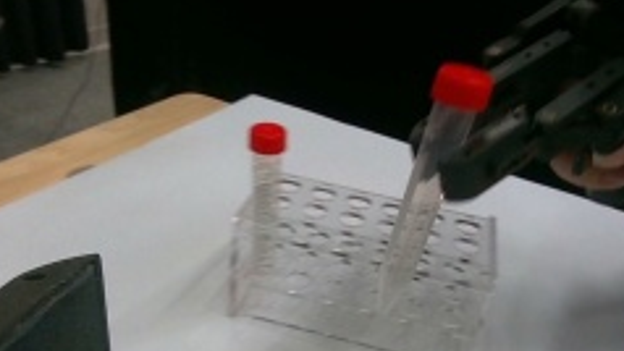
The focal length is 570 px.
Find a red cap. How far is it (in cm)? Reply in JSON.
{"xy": [462, 82], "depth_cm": 20.6}
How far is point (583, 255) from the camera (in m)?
0.490
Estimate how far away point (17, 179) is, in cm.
51.3
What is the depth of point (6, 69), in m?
2.257
